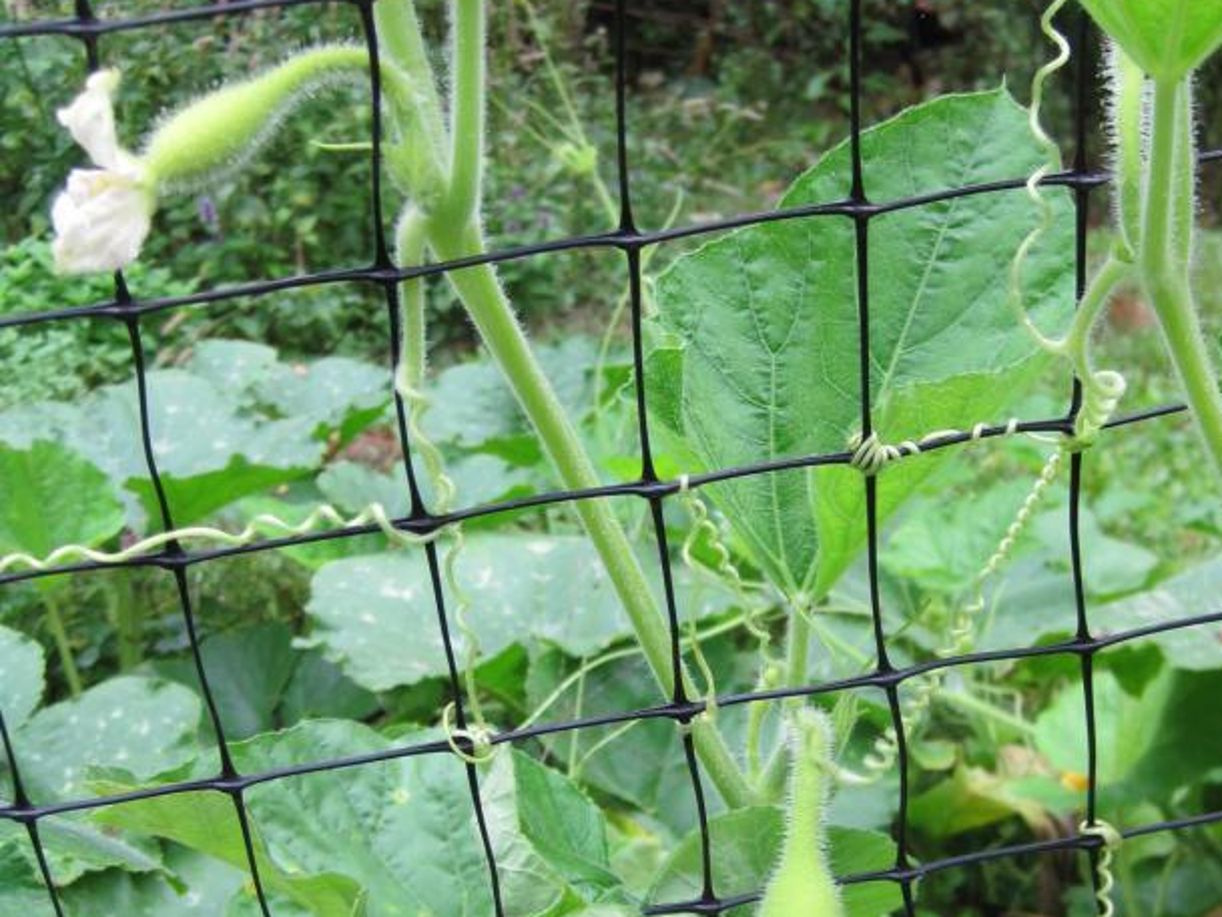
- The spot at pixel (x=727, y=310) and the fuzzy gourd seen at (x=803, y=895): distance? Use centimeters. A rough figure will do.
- ~14 centimeters
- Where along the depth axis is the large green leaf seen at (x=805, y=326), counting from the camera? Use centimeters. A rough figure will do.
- ~64 centimeters
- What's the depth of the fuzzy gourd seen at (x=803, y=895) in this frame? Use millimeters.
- ~572 millimeters
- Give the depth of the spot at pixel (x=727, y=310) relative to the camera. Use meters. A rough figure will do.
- ~0.64 meters
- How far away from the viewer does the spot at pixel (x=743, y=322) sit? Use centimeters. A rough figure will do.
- ~64 centimeters
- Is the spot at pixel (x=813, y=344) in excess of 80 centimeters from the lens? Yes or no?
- no
